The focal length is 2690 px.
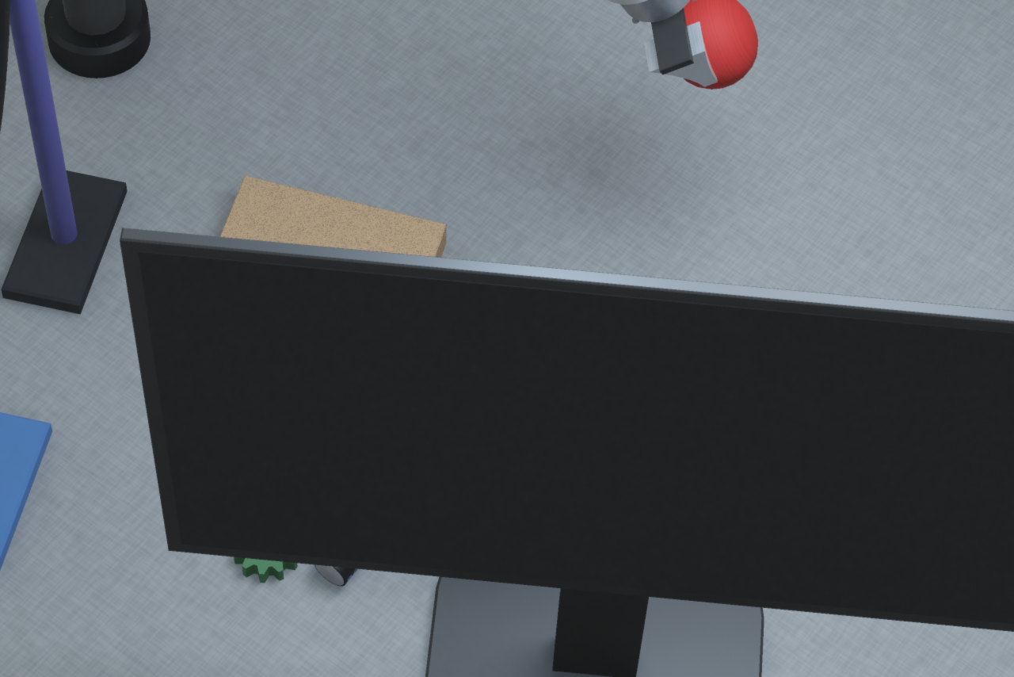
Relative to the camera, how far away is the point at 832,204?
199.3 cm

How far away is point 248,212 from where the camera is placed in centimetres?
194.2

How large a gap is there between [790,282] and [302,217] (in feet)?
1.169

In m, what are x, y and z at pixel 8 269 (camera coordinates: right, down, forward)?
(-0.359, -0.049, 1.939)

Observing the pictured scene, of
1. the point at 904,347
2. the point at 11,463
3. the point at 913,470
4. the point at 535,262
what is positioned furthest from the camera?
the point at 535,262

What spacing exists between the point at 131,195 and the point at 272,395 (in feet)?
1.729

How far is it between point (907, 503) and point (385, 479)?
29.9cm

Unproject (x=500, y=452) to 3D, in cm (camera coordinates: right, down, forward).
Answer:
(-0.4, 6.4, 151.9)

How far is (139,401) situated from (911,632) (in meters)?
0.555

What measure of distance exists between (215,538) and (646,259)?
1.522ft

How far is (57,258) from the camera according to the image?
192.8 cm

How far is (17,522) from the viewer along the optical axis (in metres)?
1.822

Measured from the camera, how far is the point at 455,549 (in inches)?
63.77

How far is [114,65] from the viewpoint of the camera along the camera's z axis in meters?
2.023

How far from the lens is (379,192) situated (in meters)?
1.986

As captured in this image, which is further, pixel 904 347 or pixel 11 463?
pixel 11 463

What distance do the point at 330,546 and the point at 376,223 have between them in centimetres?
37.3

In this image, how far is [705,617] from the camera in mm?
1792

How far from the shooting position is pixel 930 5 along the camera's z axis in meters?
2.099

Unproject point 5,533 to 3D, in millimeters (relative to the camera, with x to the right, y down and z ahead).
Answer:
(-336, 130, 1806)

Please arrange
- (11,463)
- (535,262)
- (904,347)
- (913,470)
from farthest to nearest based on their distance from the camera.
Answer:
(535,262), (11,463), (913,470), (904,347)

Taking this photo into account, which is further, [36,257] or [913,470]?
[36,257]

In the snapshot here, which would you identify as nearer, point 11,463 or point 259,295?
point 259,295
